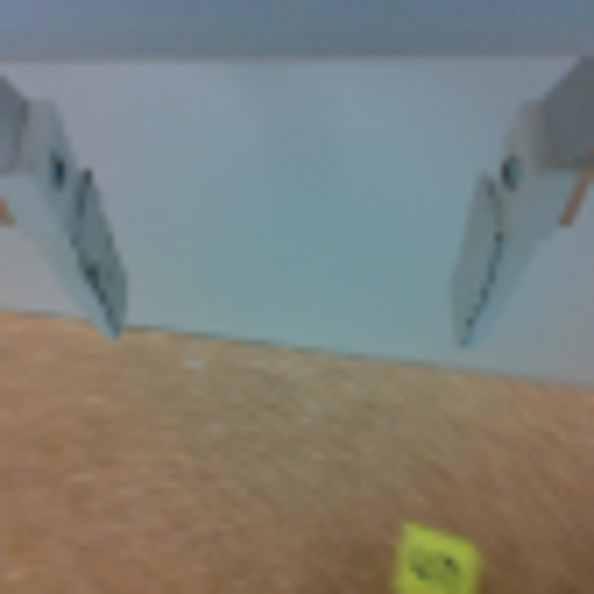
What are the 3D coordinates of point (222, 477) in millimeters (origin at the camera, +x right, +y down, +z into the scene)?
(-45, 99, 410)

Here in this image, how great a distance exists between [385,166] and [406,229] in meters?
0.043

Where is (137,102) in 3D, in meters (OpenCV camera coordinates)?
(-0.080, -0.094, 0.360)

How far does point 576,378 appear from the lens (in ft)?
1.505

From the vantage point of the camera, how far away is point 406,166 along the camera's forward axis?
364 mm

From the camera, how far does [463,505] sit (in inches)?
16.13

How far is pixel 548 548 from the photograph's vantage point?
0.397 meters

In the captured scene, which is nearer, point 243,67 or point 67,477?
point 243,67

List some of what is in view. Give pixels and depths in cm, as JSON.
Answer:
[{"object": "yellow block", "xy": [434, 555], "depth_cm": 35.8}]

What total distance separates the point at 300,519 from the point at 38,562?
5.23 inches

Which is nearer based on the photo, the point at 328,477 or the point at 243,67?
the point at 243,67

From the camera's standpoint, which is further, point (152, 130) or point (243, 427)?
point (243, 427)

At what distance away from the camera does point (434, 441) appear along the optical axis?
17.05 inches

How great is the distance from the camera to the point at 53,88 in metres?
0.361

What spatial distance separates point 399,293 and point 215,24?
0.181 metres

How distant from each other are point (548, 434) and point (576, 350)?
53 mm

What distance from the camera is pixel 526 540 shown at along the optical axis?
15.71 inches

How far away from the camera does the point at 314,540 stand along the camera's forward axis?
0.392 m
